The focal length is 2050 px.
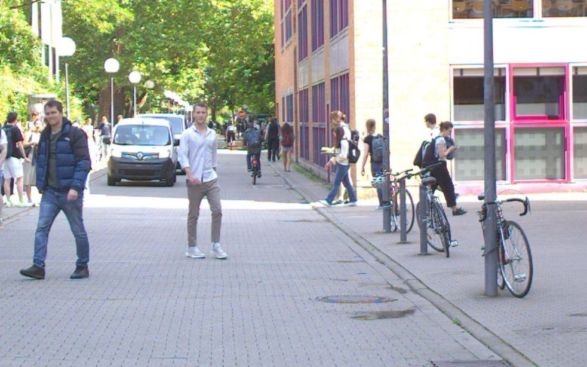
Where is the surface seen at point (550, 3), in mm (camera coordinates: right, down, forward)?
(5398, -3753, 43004)

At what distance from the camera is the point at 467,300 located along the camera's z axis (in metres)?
18.2

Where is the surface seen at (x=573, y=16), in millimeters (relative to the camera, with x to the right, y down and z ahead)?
(5870, -3480, 43028)

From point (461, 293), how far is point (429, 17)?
80.3ft

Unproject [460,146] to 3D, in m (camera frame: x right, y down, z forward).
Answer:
(2.84, -0.62, 34.94)

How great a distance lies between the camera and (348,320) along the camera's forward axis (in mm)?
16651

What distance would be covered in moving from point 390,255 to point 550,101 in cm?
1917

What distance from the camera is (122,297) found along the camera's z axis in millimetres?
18851

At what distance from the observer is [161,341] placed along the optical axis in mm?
14831

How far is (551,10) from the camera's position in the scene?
43022mm

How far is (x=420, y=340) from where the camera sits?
589 inches

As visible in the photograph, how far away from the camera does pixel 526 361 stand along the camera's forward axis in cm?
1355

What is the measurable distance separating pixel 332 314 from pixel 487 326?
6.14ft

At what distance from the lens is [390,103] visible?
141 feet

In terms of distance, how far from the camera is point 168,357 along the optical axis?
13808 millimetres

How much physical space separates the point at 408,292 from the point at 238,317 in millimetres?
3025
